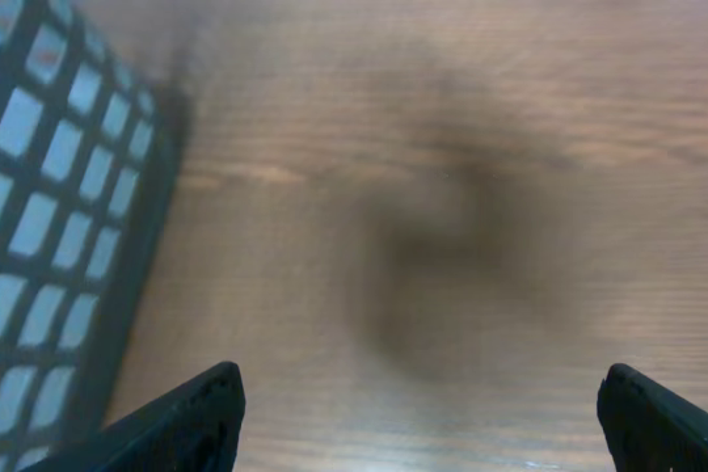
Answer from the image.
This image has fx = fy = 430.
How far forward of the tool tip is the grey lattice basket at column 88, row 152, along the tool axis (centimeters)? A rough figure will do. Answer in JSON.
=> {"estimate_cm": 14}
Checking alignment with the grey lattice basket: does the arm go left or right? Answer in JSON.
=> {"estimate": "left"}
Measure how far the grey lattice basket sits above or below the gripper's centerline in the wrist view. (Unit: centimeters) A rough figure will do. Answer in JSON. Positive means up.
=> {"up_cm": 2}
